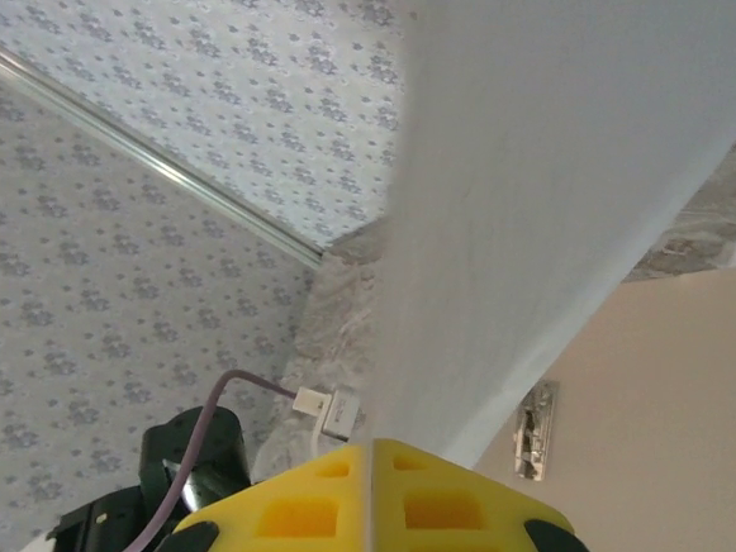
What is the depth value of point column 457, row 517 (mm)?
approximately 72 mm
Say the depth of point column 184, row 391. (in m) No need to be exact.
approximately 0.90 m
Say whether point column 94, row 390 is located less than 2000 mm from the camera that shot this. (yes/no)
yes
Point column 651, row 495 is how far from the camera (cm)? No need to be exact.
approximately 39 cm
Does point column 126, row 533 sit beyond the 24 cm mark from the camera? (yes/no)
yes
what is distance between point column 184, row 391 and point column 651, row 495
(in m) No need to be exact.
approximately 0.76 m
